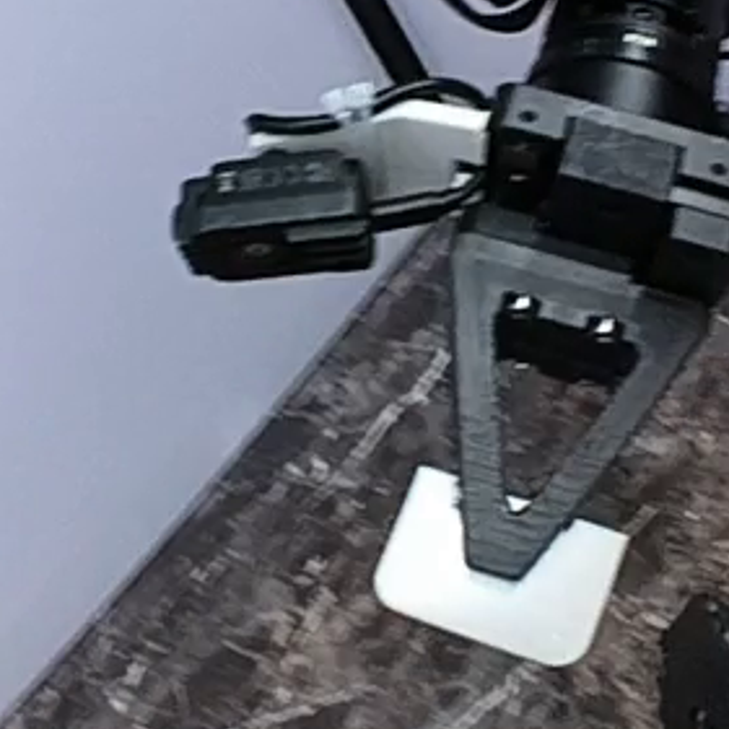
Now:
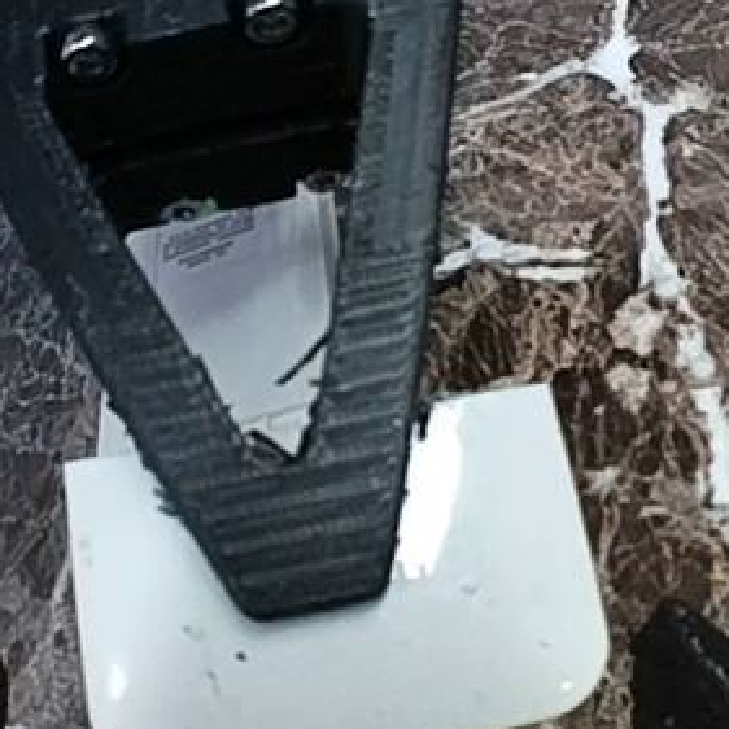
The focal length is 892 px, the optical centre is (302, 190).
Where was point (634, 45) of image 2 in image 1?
out of view
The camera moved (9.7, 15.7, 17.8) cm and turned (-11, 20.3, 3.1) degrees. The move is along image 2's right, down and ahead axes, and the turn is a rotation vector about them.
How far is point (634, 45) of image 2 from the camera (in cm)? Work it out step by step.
In image 1: out of view, so can't triangulate
Depth ~ 22.3 cm
